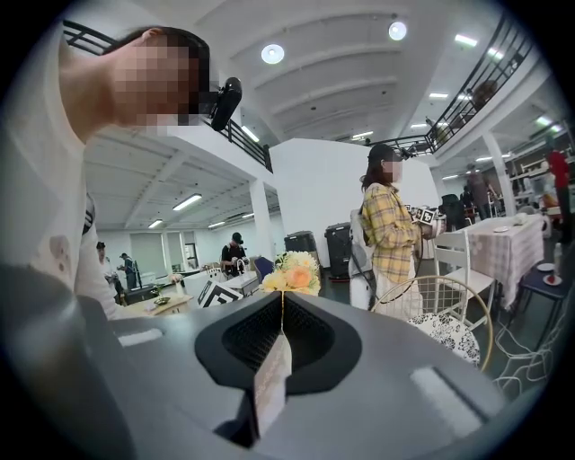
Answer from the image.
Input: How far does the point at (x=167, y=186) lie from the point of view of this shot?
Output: 2.38 m
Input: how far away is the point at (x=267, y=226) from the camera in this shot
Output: 2.71 m
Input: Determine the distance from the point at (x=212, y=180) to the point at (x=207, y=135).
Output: 1.34 m
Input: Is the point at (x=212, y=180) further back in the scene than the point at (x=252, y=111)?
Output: no
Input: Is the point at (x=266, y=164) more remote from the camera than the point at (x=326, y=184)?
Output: yes
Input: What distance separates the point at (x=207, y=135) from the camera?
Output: 1.59 m
